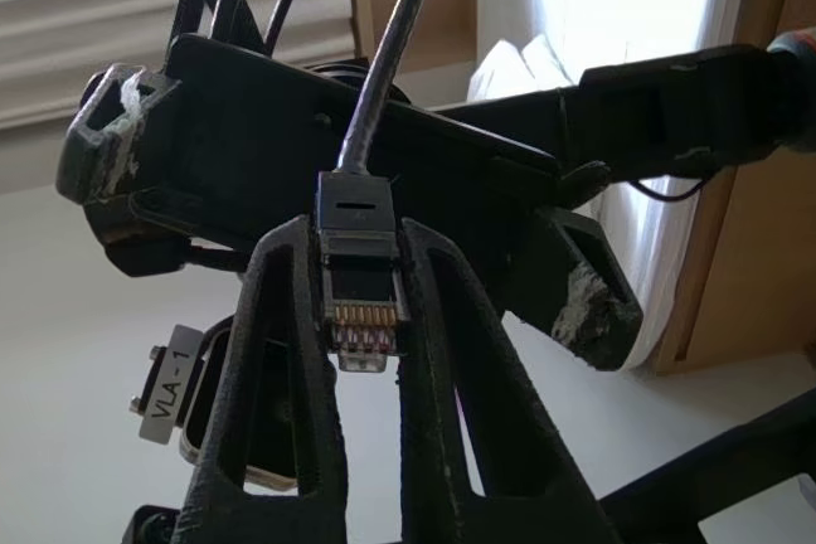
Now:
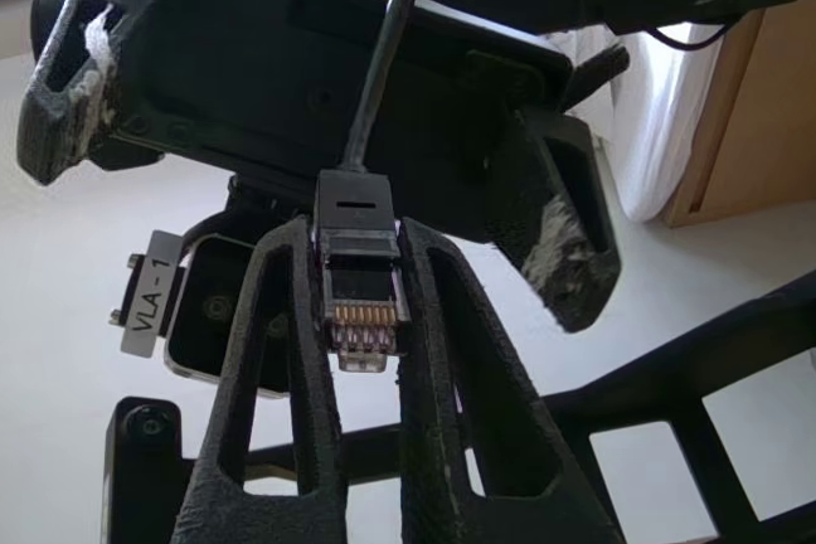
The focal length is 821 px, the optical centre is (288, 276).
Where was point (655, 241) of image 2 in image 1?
[643, 387]
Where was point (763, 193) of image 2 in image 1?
[747, 344]
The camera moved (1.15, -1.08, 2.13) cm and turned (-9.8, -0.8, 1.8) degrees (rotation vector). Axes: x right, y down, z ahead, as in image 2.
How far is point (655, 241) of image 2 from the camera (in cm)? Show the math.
Same point in image 1: (643, 387)
Lens distortion: small
With the camera's turn undone = (643, 387) rotated by (9.8, 0.8, -1.8) degrees = (655, 235)
Parallax in y = 235 - 241 = -6 px, too small to triangulate
Estimated depth: about 178.4 cm
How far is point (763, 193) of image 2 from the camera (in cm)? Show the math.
Same point in image 1: (747, 344)
Lens distortion: small
With the camera's turn undone = (747, 344) rotated by (9.8, 0.8, -1.8) degrees = (763, 188)
Parallax in y = 188 - 193 = -5 px, too small to triangulate
Estimated depth: about 179.0 cm
